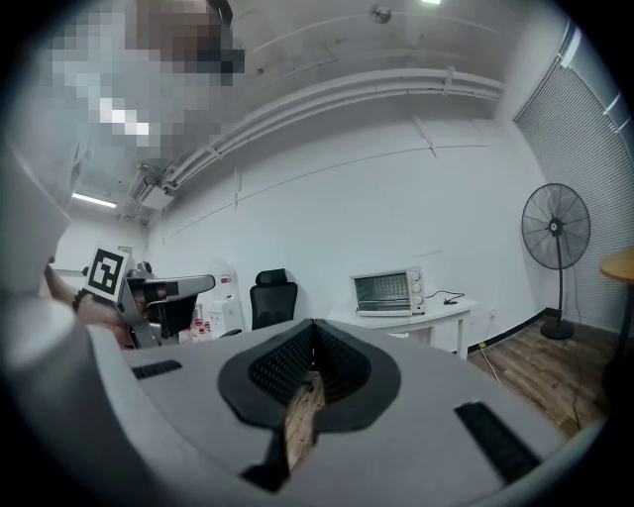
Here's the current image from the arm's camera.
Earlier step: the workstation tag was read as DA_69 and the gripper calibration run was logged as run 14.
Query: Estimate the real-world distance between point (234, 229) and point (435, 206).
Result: 2295 millimetres
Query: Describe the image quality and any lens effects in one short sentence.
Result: The wide fisheye view has dark, rounded corners, and a patch at the upper left is pixelated.
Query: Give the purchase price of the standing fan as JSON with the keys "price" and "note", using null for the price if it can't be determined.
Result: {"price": null, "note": "The fan's purchase price can't be told from the photo."}
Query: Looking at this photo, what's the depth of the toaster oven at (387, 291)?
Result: 977 millimetres
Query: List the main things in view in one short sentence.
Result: In view are a toaster oven on a white table, a black office chair, a standing fan, a black-and-white square marker, window blinds and dark gripper jaws.
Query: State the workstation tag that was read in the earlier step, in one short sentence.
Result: The workstation tag was read as DA_69.
